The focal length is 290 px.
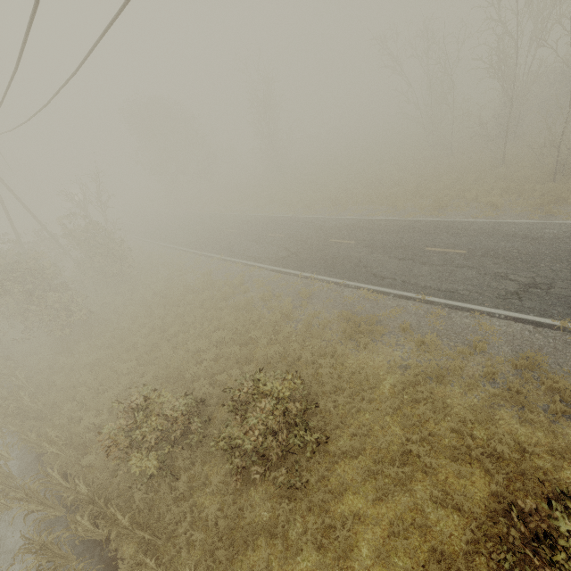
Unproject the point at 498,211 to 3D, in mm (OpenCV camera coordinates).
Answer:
(11890, -4113, 15953)

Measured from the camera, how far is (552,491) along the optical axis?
6086 millimetres

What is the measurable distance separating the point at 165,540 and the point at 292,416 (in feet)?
15.1

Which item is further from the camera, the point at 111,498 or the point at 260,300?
the point at 260,300

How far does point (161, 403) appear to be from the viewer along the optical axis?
880 centimetres

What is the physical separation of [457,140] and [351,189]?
14.0m

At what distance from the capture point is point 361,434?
816 cm

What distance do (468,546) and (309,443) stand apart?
4.12 meters

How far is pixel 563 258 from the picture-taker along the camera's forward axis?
1119cm

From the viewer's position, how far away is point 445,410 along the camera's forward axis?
26.1ft

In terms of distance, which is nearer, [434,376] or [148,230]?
[434,376]

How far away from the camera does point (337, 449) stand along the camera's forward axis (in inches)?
322

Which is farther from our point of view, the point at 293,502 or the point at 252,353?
the point at 252,353

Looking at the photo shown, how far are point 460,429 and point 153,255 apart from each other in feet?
87.2

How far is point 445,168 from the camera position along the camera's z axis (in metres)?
23.5

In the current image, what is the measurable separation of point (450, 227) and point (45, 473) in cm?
1980

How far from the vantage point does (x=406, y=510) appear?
21.3 feet

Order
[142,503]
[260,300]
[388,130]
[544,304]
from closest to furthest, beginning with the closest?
[142,503] < [544,304] < [260,300] < [388,130]

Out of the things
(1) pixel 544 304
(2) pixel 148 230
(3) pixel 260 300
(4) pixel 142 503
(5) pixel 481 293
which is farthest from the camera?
(2) pixel 148 230

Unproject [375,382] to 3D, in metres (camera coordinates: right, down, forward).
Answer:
(2.88, 3.11, 9.17)

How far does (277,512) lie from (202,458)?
10.0 ft

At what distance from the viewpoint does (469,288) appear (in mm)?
11367
